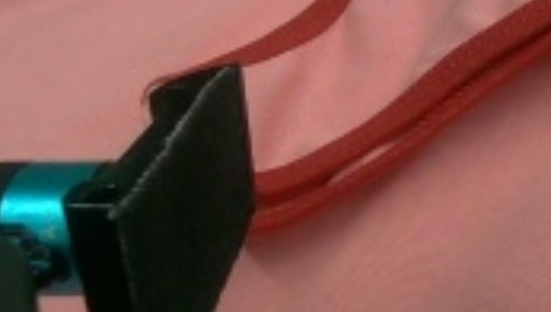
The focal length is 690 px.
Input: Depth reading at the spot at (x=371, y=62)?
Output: 19.0 cm
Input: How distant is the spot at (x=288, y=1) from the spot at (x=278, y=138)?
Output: 6.4 cm
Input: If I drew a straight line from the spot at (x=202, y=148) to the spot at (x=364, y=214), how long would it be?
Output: 7.0 cm
